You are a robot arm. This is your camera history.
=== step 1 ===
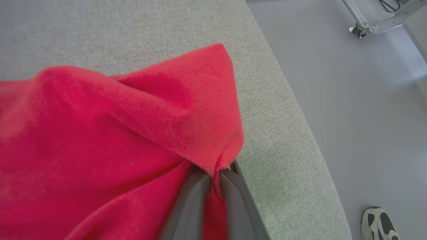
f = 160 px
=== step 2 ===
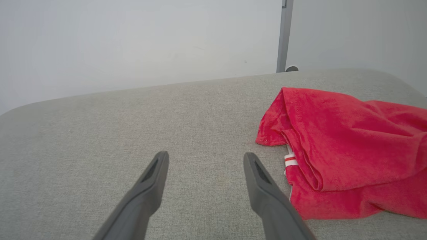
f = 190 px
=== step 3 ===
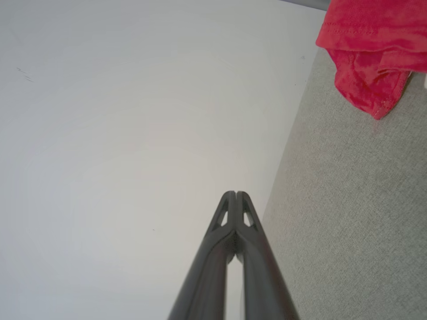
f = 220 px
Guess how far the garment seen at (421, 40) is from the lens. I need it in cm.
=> 11.6
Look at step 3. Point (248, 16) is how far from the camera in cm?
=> 49.7
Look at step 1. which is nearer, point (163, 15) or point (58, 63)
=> point (58, 63)
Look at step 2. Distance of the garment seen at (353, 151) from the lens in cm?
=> 20.8
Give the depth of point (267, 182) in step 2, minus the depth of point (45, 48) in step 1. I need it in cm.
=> -6.3
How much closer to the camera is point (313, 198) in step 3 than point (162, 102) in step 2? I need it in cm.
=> 13.4
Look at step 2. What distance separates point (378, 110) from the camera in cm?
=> 22.4
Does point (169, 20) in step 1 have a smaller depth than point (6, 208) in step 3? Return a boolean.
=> true
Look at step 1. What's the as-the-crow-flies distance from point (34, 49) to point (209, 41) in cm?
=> 17.2
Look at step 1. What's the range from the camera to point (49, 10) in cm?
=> 16.6
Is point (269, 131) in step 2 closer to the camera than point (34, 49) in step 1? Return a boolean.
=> false
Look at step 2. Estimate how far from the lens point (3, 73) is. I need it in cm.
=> 66.3
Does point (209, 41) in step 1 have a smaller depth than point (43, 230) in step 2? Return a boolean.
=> true
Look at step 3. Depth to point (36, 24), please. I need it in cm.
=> 53.0
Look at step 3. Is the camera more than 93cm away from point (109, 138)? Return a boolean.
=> false
